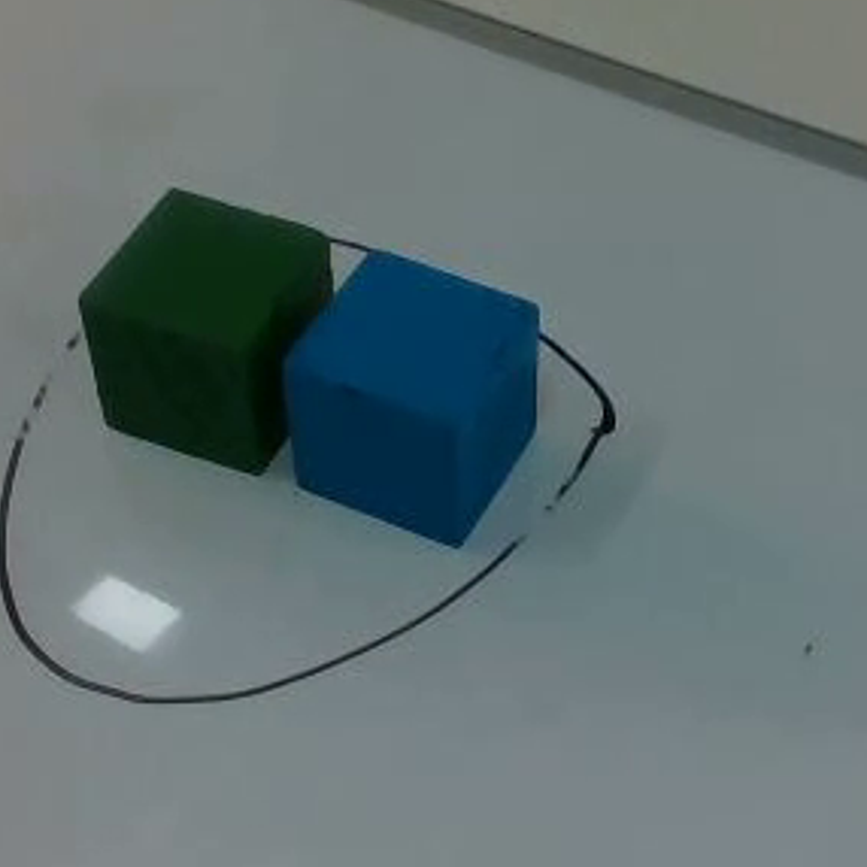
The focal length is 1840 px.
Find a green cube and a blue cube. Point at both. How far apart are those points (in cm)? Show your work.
Green cube: pixel (192, 316), depth ≈ 47.3 cm
Blue cube: pixel (413, 377), depth ≈ 45.8 cm
Gap across the image ≈ 6.0 cm
Depth gap = 47.3 − 45.8 = 1.5 cm
Total distance = √(gap across the image² + depth gap²) = √(6.0² + 1.5²) = 6.2 cm
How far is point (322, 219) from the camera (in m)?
0.578
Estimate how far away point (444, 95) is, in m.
0.622
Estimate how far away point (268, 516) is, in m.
0.495
